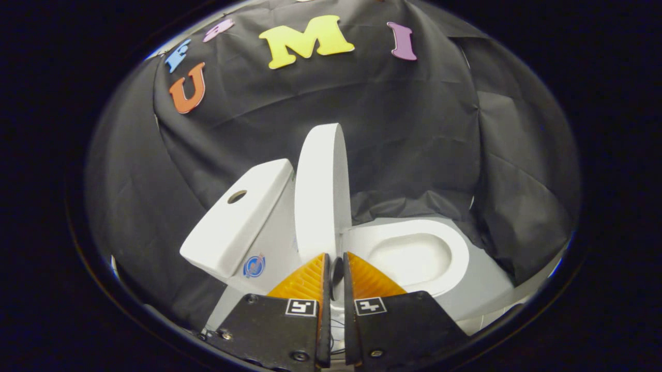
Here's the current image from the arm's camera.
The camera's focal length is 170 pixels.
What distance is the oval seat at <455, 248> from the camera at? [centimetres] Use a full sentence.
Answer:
From the lens, the oval seat at <455, 248> is about 39 centimetres away.
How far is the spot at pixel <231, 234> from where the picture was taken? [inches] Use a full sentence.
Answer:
The camera sees the spot at pixel <231, 234> at a depth of 7 inches.
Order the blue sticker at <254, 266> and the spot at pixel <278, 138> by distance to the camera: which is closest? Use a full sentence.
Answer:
When the blue sticker at <254, 266> and the spot at pixel <278, 138> are compared by distance to the camera, the closer is the blue sticker at <254, 266>.
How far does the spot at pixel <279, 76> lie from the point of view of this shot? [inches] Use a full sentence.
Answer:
The spot at pixel <279, 76> is at a depth of 22 inches.
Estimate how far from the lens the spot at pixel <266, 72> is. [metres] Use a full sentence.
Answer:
The camera sees the spot at pixel <266, 72> at a depth of 0.52 metres.
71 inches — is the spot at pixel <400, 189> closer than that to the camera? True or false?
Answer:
True
